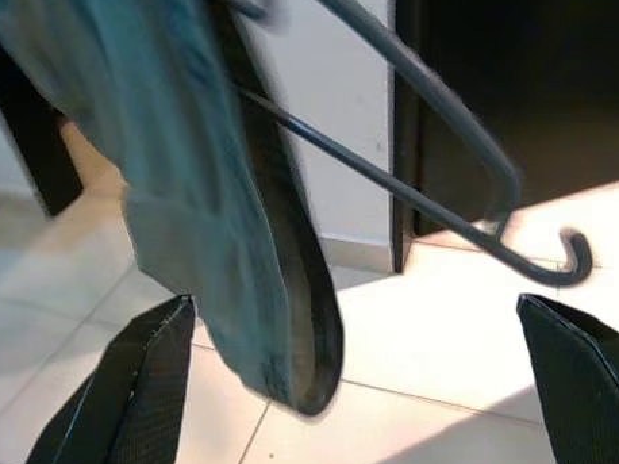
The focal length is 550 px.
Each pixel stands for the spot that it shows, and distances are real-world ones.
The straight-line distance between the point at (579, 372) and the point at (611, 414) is 0.010 metres.
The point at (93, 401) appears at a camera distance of 0.079 metres.
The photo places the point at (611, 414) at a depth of 0.078 metres.
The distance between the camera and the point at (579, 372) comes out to 0.088 metres.
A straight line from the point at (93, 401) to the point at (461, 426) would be 1.053 metres long.
